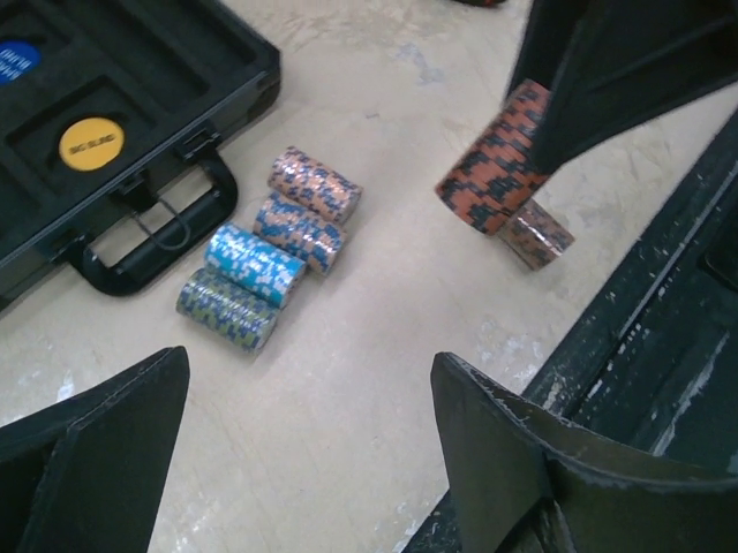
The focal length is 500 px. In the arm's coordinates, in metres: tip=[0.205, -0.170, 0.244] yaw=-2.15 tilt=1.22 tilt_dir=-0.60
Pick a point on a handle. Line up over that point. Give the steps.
Handle: pixel (121, 279)
Spot straight below the gripper: (301, 431)
Offset right in the picture ≈ -0.137 m
Offset up in the picture ≈ 0.104 m
Picture right, in the arm's axes = (cos(yaw), sin(yaw)) = (cos(-2.15), sin(-2.15)) = (-0.547, -0.837)
Picture up, in the arm's axes = (-sin(yaw), cos(yaw)) = (0.837, -0.547)
Move = offset right * picture right + offset up * picture up = -0.137 * (-0.547, -0.837) + 0.104 * (0.837, -0.547) = (0.162, 0.058) m
Target = tip + move = (0.205, -0.170) + (0.162, 0.058) = (0.367, -0.112) m
Distance to move = sqrt(0.162^2 + 0.058^2) = 0.172 m
Lined up before the move (within 0.02 m)? 0.172 >= 0.02, so no
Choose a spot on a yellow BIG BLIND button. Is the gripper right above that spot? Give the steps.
Yellow BIG BLIND button: pixel (91, 143)
Spot straight below the gripper: (301, 431)
Offset right in the picture ≈ -0.172 m
Offset up in the picture ≈ 0.209 m
Picture right, in the arm's axes = (cos(yaw), sin(yaw)) = (cos(-2.15), sin(-2.15)) = (-0.547, -0.837)
Picture up, in the arm's axes = (-sin(yaw), cos(yaw)) = (0.837, -0.547)
Move = offset right * picture right + offset up * picture up = -0.172 * (-0.547, -0.837) + 0.209 * (0.837, -0.547) = (0.269, 0.030) m
Target = tip + move = (0.205, -0.170) + (0.269, 0.030) = (0.474, -0.140) m
Distance to move = sqrt(0.269^2 + 0.030^2) = 0.271 m
Lined up (within 0.02 m)? 0.271 >= 0.02, so no
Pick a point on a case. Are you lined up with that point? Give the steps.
Case: pixel (159, 66)
Spot straight below the gripper: (301, 431)
Offset right in the picture ≈ -0.131 m
Offset up in the picture ≈ 0.292 m
Picture right, in the arm's axes = (cos(yaw), sin(yaw)) = (cos(-2.15), sin(-2.15)) = (-0.547, -0.837)
Picture up, in the arm's axes = (-sin(yaw), cos(yaw)) = (0.837, -0.547)
Move = offset right * picture right + offset up * picture up = -0.131 * (-0.547, -0.837) + 0.292 * (0.837, -0.547) = (0.316, -0.050) m
Target = tip + move = (0.205, -0.170) + (0.316, -0.050) = (0.521, -0.220) m
Distance to move = sqrt(0.316^2 + (-0.050)^2) = 0.320 m
Lined up (within 0.02 m)? 0.320 >= 0.02, so no
